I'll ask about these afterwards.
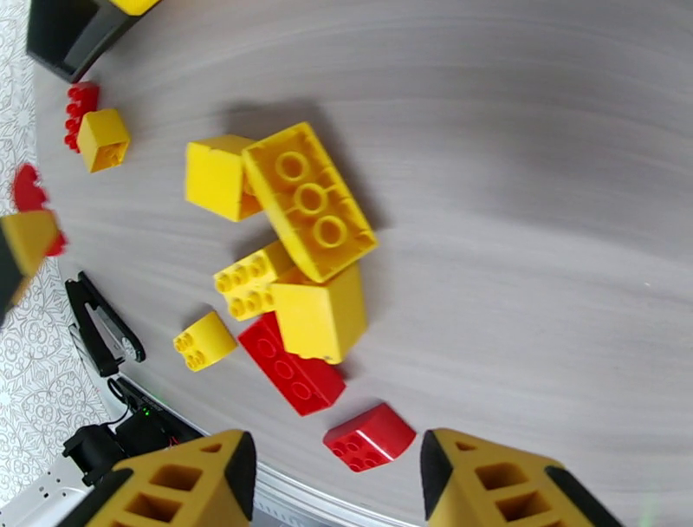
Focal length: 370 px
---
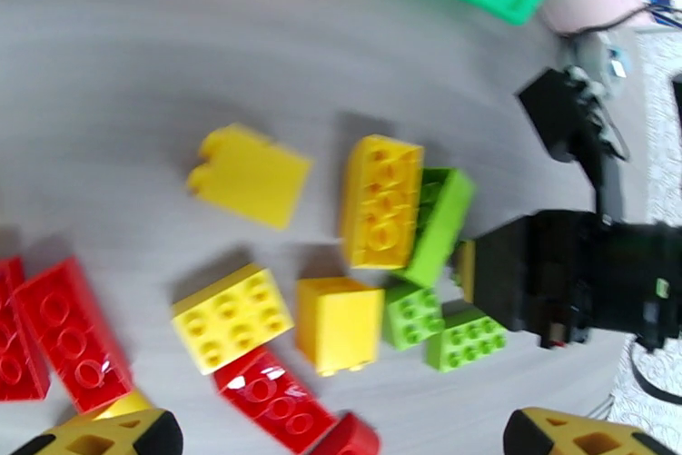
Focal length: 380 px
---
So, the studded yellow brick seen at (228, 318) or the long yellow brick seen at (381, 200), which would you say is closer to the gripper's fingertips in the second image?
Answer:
studded yellow brick
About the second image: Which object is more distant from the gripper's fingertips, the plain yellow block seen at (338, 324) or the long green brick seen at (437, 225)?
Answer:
long green brick
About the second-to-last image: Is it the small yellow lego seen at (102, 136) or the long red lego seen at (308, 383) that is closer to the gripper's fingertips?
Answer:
long red lego
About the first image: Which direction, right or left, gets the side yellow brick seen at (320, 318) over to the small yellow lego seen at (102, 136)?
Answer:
left
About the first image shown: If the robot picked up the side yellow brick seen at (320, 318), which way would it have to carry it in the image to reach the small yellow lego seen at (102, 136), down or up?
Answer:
up
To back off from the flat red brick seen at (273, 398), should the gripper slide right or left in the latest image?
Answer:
right
